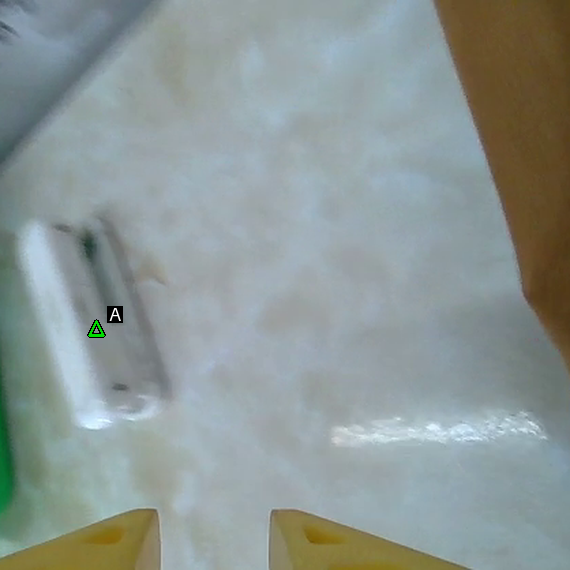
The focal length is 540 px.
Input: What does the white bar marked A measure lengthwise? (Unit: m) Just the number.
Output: 0.096
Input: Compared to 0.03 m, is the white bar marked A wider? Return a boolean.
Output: True
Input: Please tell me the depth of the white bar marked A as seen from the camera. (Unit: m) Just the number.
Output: 0.242
